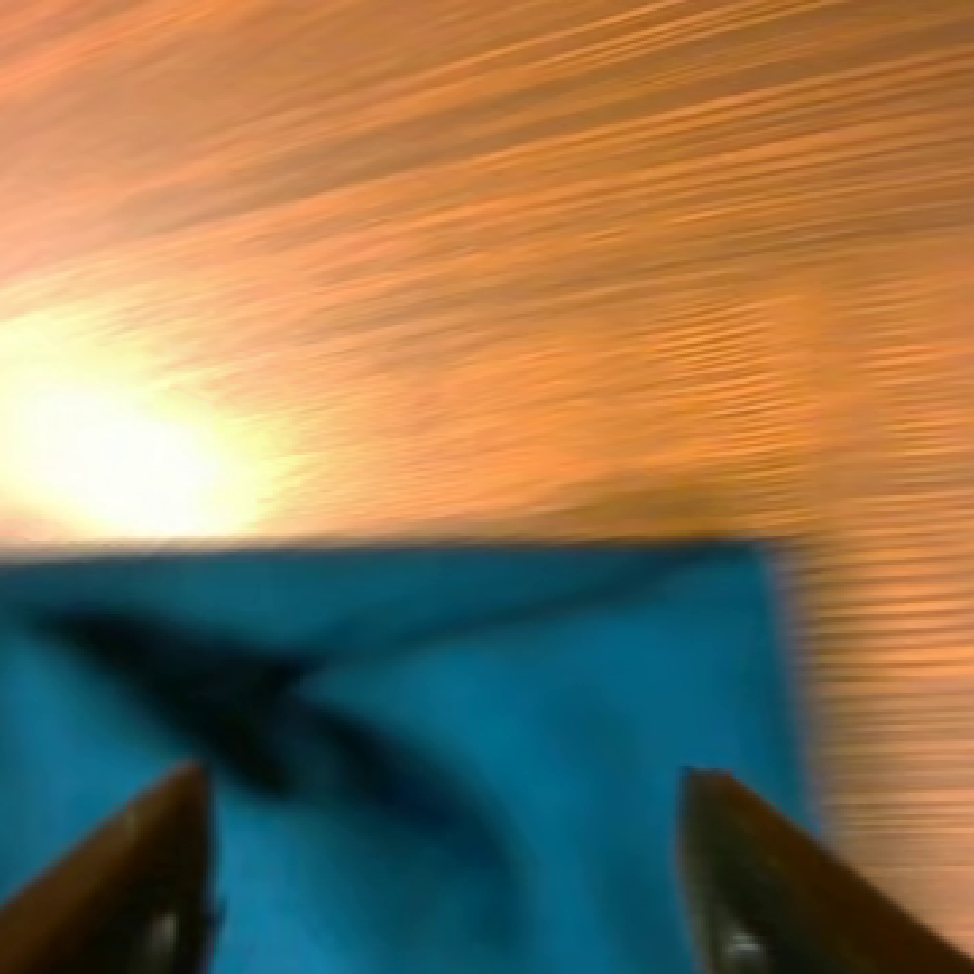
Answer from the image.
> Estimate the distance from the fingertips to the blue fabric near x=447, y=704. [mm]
128 mm
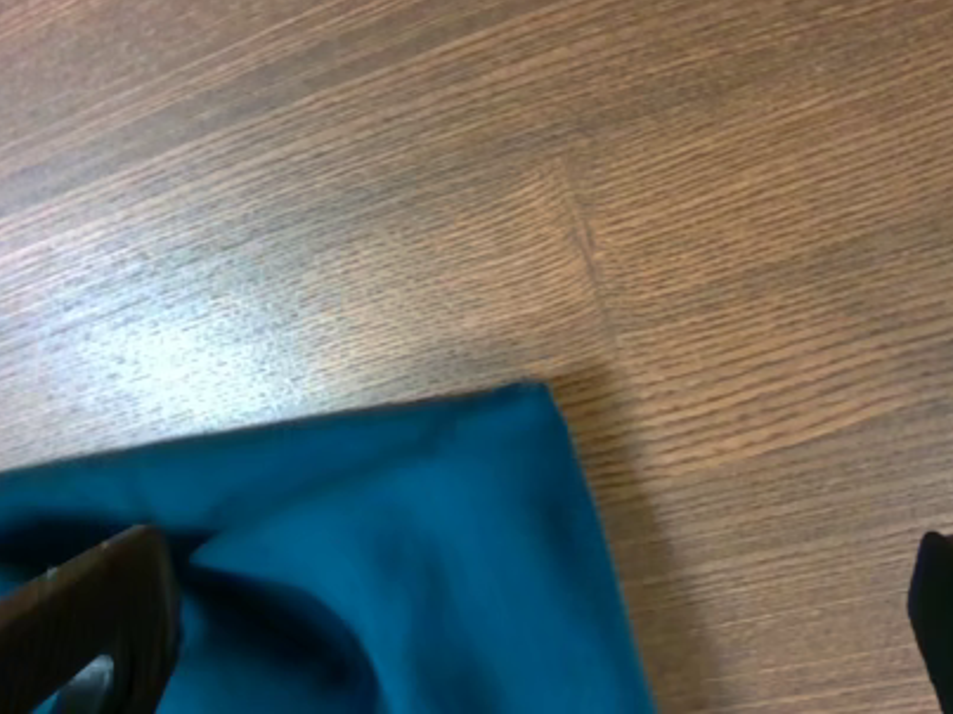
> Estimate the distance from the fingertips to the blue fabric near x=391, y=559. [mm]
150 mm
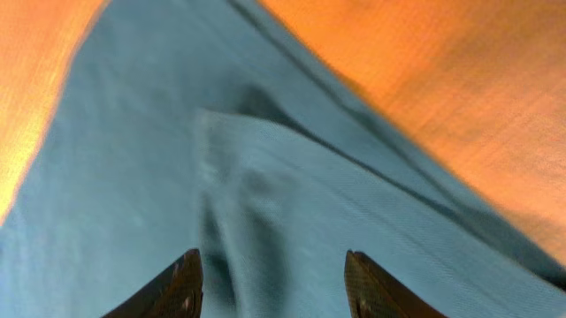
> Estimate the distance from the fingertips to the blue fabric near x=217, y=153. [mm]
105 mm
